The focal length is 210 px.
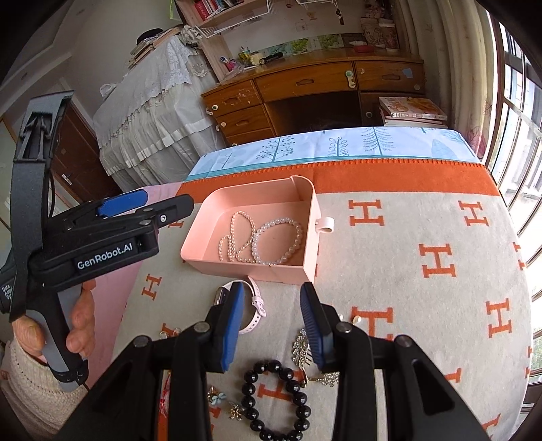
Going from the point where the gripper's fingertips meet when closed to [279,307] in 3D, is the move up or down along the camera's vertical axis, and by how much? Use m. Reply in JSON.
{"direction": "down", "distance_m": 0.047}

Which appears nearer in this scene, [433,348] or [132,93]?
[433,348]

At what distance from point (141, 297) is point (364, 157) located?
0.471 m

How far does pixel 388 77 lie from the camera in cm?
61.5

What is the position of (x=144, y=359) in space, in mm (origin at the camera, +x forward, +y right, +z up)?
(54, -45, -45)

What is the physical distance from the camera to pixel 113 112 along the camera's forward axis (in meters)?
1.192

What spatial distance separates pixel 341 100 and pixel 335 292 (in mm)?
1254

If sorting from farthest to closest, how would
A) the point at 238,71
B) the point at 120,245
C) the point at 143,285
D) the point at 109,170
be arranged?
the point at 109,170 → the point at 238,71 → the point at 143,285 → the point at 120,245

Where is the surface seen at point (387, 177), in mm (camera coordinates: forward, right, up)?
(274, 177, 87)

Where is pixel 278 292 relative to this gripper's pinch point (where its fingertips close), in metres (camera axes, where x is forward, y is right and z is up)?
(0.109, 0.007, -0.032)

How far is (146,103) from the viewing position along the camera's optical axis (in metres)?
1.027

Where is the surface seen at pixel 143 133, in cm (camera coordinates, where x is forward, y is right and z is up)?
(116.2, -93.1, 72.3)

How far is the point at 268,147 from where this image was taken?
43.6 cm

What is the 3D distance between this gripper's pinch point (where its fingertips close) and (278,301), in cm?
11.0

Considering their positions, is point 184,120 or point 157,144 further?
point 157,144

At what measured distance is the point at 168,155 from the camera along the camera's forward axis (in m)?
1.286

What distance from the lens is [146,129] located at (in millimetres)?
1130

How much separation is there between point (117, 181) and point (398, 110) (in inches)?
97.82

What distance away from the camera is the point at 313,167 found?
1.114ft

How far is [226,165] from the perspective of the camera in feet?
1.471

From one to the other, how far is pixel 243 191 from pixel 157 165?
1.424m

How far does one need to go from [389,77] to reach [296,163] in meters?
0.783

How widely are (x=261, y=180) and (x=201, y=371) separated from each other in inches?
13.46

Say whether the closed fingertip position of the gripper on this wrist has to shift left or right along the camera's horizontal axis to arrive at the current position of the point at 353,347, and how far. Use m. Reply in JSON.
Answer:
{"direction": "right", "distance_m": 0.029}

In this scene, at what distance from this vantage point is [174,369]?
52 millimetres

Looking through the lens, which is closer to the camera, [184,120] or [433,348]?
[433,348]

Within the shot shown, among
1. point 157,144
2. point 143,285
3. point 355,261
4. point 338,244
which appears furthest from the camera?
point 157,144
